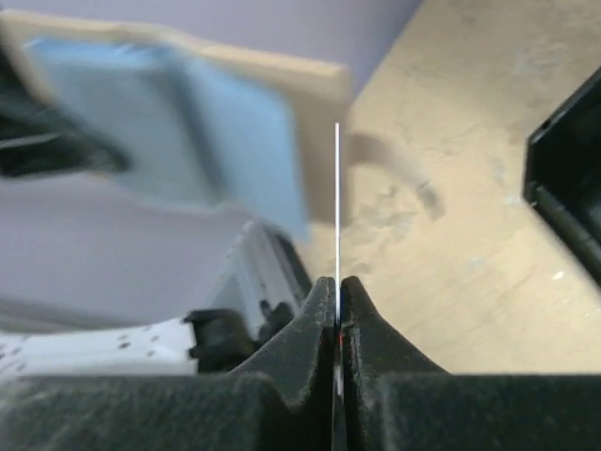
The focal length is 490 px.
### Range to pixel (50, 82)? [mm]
235 millimetres.

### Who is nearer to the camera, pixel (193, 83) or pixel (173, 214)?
Pixel (193, 83).

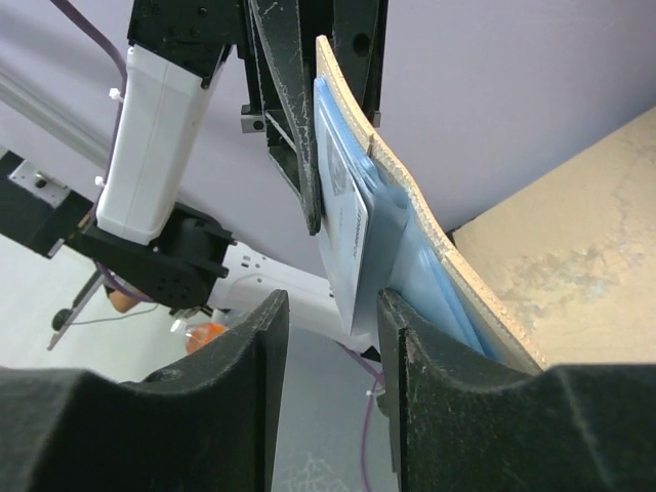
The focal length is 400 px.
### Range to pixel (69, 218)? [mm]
1051 millimetres.

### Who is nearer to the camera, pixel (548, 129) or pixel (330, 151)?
Pixel (330, 151).

